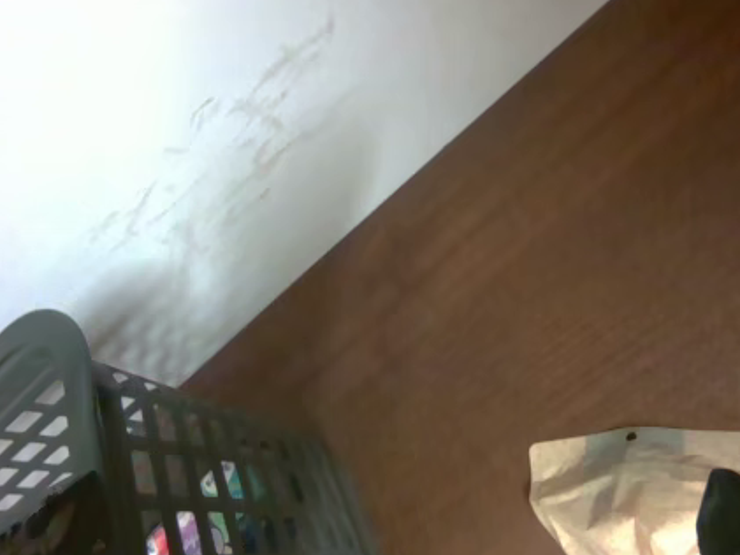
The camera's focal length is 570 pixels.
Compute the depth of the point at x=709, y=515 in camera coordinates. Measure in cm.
It's 8.6 centimeters away.
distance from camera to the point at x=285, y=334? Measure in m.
It's 0.610 meters away.
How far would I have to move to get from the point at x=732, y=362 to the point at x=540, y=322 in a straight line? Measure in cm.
13.9 centimeters or so.
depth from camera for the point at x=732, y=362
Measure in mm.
Close to 366 millimeters.
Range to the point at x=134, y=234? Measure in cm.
Around 49.9 centimeters.
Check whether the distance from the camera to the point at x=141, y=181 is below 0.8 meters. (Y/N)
Y.
